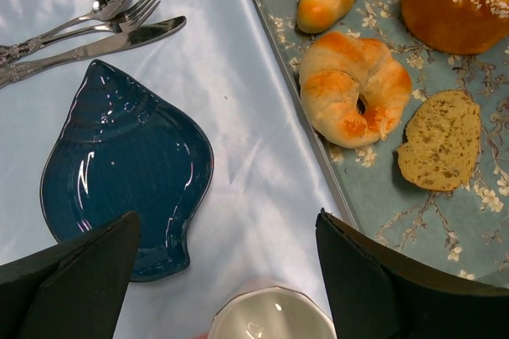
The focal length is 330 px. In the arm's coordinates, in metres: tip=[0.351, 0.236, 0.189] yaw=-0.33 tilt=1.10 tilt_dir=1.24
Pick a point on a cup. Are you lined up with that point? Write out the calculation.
Cup: at (270, 338)
Spot straight below the gripper: (234, 237)
Gap right in the picture ≈ 0.033 m
Gap up in the picture ≈ -0.090 m
Picture right, in the arm's axes = (cos(yaw), sin(yaw)) = (cos(-0.33), sin(-0.33)) = (0.946, -0.324)
Picture up, in the arm's axes = (-sin(yaw), cos(yaw)) = (0.324, 0.946)
Move = gap right × picture right + gap up × picture up = 0.033 × (0.946, -0.324) + (-0.090) × (0.324, 0.946) = (0.002, -0.096) m
Target = tip + move = (0.351, 0.236) + (0.002, -0.096) = (0.353, 0.140) m
Length of the move = √(0.002² + (-0.096)²) = 0.096 m
Lined up (within 0.02 m)? 0.096 ≥ 0.02, so no
